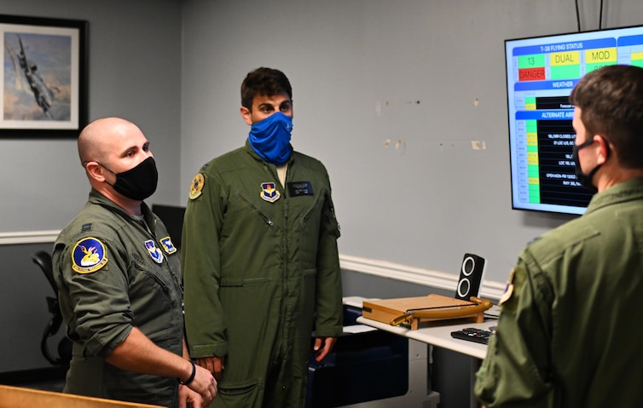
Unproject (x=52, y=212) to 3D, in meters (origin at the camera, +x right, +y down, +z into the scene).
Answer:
(-1.81, 0.06, 5.94)

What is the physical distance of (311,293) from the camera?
2.99 metres

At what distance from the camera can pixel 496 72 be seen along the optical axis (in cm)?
362

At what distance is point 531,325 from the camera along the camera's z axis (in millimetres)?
1456

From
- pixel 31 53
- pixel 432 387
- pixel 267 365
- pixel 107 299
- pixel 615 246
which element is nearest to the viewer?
pixel 615 246

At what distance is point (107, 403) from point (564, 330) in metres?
0.75

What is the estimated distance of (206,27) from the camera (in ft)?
19.7

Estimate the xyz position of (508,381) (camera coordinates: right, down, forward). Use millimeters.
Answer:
(316, 299, 1461)

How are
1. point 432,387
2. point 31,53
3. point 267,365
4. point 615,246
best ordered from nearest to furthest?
point 615,246 < point 267,365 < point 432,387 < point 31,53

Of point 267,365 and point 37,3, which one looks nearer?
point 267,365

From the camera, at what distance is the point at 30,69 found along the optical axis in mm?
5777

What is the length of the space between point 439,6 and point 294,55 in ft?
4.22

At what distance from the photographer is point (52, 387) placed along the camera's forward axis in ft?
18.6

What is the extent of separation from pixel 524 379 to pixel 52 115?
4988 millimetres

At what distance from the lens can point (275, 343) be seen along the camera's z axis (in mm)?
2894

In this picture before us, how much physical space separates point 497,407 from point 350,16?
10.9 ft

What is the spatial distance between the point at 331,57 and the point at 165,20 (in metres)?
2.07

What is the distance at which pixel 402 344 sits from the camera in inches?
140

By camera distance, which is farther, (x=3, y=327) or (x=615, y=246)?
(x=3, y=327)

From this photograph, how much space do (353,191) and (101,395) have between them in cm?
254

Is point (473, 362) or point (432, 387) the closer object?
point (473, 362)

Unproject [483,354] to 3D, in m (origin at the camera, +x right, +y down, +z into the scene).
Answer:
(0.51, 0.47, 2.71)

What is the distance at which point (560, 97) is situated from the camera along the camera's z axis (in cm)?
317
